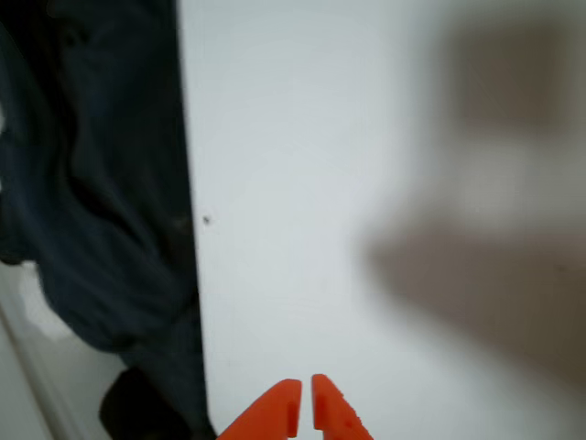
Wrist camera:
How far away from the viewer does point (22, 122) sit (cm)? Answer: 40.8 cm
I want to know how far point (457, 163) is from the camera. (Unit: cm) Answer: 11.8 cm
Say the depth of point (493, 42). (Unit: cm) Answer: 10.0 cm
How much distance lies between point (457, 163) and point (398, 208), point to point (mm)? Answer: 30 mm
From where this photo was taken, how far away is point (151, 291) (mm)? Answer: 449 mm
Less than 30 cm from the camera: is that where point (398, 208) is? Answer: Yep
